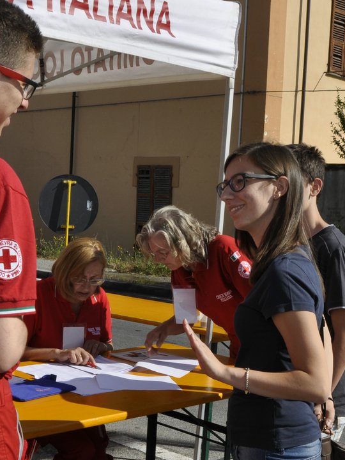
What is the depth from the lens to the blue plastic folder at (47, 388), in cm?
319.9
